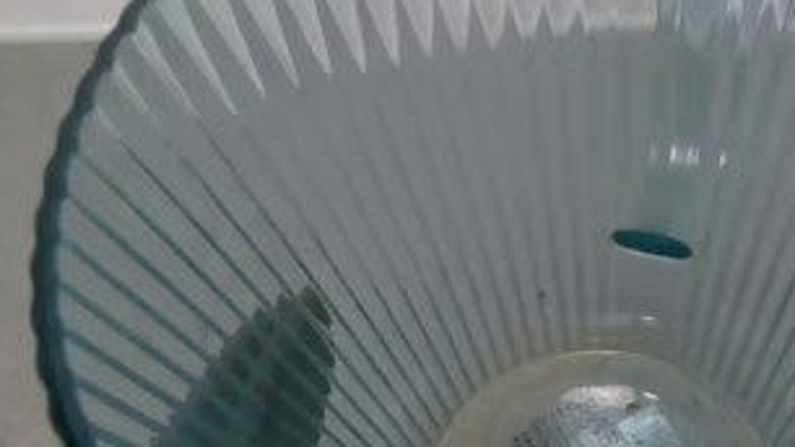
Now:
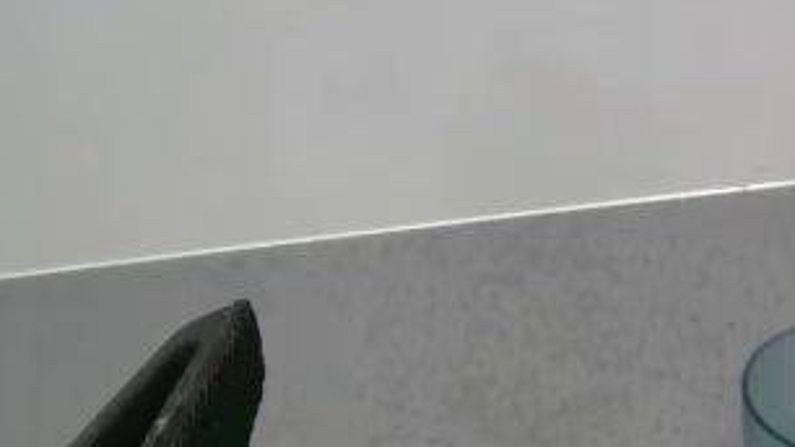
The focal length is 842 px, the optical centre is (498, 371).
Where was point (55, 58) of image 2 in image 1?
out of view
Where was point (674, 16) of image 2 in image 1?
out of view
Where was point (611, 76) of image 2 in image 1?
out of view
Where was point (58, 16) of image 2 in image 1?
out of view
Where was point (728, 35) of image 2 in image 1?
out of view
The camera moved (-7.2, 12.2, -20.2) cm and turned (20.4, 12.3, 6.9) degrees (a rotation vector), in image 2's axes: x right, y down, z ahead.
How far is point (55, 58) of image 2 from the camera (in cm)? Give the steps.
Match in image 1: out of view, so can't triangulate
Estimated depth ~ 62.2 cm
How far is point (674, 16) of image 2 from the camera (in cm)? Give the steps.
Match in image 1: out of view, so can't triangulate
Estimated depth ~ 59.2 cm
